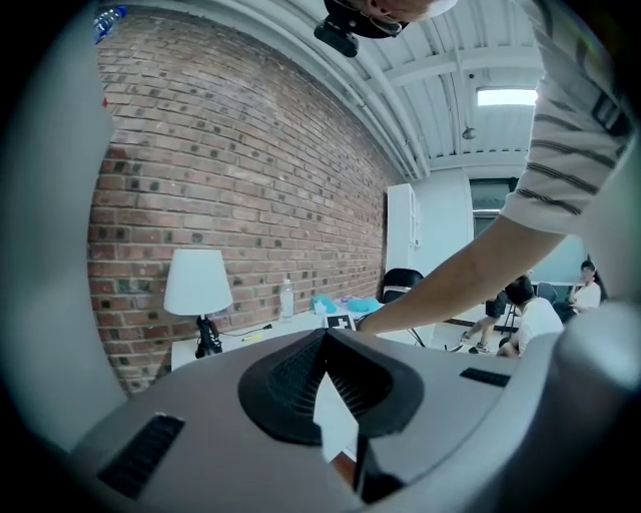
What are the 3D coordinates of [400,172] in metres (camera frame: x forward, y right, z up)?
(2.292, 1.352, 1.429)

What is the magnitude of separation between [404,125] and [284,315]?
2092 millimetres

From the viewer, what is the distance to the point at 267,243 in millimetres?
703

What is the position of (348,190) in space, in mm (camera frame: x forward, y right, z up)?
(1165, 205, 516)

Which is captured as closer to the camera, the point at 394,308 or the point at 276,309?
the point at 394,308

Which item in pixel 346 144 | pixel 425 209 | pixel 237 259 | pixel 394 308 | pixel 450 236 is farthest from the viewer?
pixel 425 209

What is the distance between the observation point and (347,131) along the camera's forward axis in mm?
1126

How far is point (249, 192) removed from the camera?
2.022ft

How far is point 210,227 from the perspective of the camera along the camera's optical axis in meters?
0.51

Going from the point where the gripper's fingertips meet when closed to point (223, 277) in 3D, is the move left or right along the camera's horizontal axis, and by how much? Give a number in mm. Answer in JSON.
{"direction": "left", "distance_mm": 317}

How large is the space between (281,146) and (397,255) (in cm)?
149.1

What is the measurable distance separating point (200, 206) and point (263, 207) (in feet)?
0.91

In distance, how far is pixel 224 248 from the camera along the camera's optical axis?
0.56 m

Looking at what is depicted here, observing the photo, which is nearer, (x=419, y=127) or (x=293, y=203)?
(x=293, y=203)

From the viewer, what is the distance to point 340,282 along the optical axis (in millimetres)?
1146

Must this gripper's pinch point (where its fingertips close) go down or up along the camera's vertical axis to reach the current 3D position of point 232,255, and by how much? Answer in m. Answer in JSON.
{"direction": "up", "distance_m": 0.047}

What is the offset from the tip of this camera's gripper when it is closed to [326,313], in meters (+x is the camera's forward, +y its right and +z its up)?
(0.782, 0.012, -0.308)

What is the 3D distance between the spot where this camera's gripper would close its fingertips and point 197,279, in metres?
0.41

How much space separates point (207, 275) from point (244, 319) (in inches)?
14.17

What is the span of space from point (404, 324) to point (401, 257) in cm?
146.5

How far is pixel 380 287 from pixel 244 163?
1.76 metres

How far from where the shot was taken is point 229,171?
537 mm

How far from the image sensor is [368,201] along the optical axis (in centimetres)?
142.6

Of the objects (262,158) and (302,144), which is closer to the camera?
(262,158)

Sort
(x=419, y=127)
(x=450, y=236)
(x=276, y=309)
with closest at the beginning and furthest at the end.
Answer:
(x=276, y=309) → (x=419, y=127) → (x=450, y=236)

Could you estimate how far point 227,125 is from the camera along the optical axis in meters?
0.49

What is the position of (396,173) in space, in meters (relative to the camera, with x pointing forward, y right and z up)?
(2.117, 1.173, 1.291)
